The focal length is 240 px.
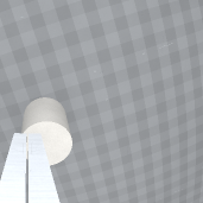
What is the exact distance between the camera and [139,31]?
6.93 inches

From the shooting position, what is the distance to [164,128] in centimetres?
21.3

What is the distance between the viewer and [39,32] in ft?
0.520

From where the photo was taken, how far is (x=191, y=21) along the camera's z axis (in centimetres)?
18.4

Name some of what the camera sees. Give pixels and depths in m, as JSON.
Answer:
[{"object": "cylinder", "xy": [50, 128], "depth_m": 0.142}]

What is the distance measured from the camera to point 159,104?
202mm

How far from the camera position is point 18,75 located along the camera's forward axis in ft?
0.543
